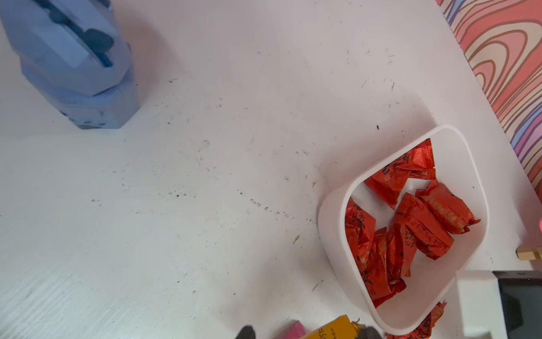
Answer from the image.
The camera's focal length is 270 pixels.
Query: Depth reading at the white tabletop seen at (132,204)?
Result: Around 0.238 m.
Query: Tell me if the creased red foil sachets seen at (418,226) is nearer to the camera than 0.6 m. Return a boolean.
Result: True
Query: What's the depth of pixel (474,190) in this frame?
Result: Around 0.335 m.
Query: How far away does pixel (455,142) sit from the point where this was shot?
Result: Around 0.334 m.
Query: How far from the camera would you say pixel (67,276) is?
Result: Around 0.216 m.
